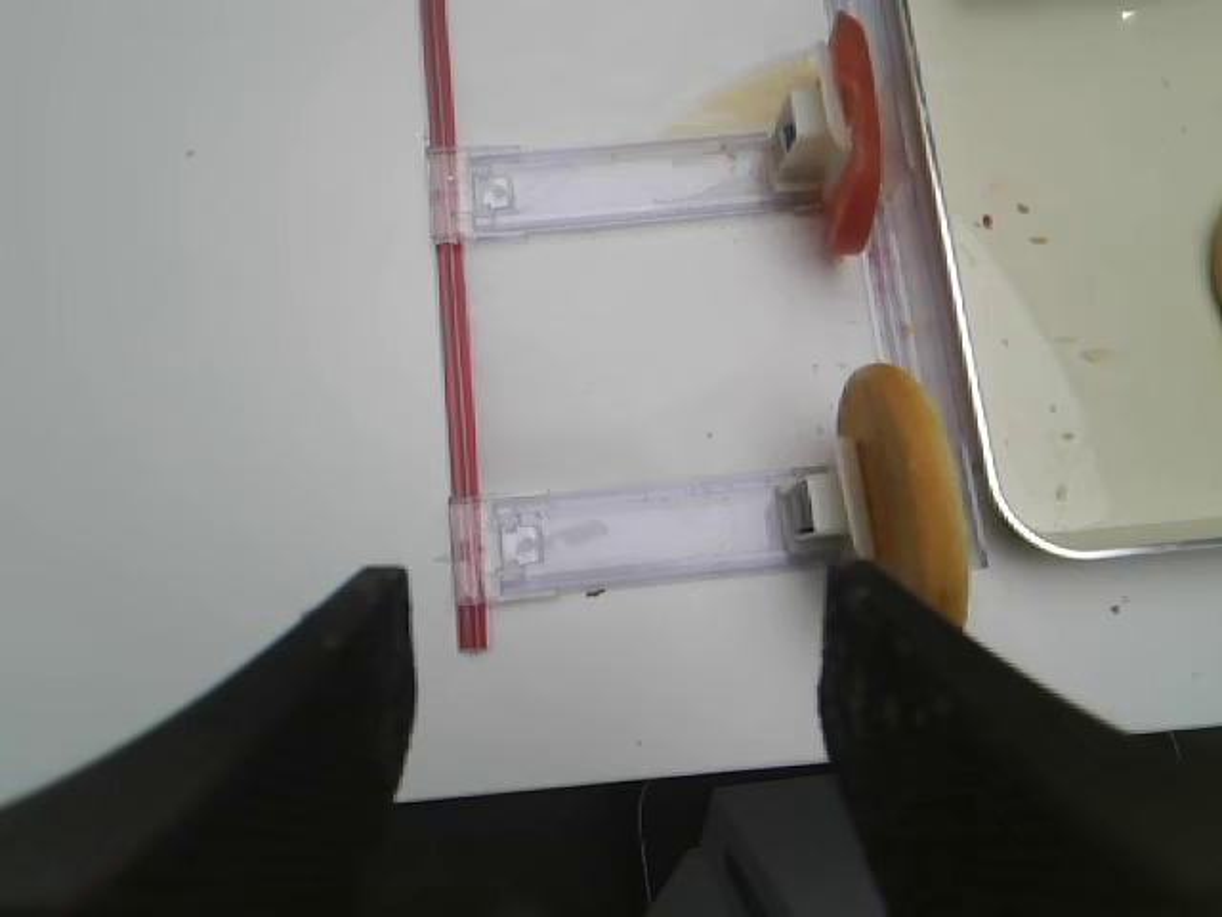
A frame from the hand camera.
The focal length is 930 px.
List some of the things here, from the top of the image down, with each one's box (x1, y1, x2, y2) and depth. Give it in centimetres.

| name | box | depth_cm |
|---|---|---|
| red strip | [420, 0, 489, 651] | 33.3 |
| beige tray | [907, 0, 1222, 556] | 37.2 |
| red strip | [825, 11, 882, 256] | 31.7 |
| clear plastic rail | [430, 132, 819, 243] | 36.9 |
| clear plastic rail | [451, 468, 846, 604] | 33.9 |

